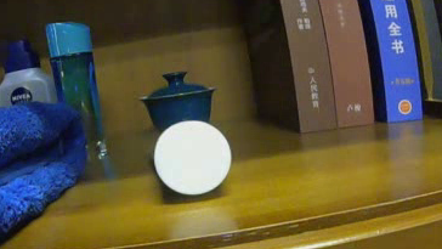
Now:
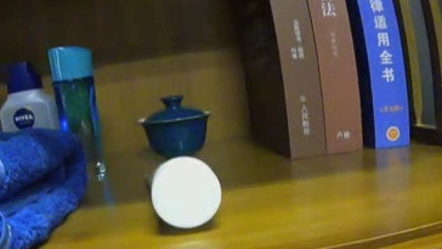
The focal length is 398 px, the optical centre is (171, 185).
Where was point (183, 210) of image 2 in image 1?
[189, 176]
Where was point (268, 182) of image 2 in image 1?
[278, 153]
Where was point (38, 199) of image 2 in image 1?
[32, 171]
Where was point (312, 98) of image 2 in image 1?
[320, 71]
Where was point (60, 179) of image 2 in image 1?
[57, 153]
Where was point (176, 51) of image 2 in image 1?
[178, 30]
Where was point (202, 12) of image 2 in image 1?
out of view
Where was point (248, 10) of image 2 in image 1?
out of view
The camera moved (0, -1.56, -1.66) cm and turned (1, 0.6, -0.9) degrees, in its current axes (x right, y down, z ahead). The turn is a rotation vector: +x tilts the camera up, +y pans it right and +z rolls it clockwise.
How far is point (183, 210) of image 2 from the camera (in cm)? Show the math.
Match in image 1: (189, 176)
Lens distortion: too large to triangulate
Depth ≈ 20.9 cm
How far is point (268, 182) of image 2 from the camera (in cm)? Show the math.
Match in image 1: (278, 153)
Lens distortion: too large to triangulate
Depth ≈ 27.5 cm
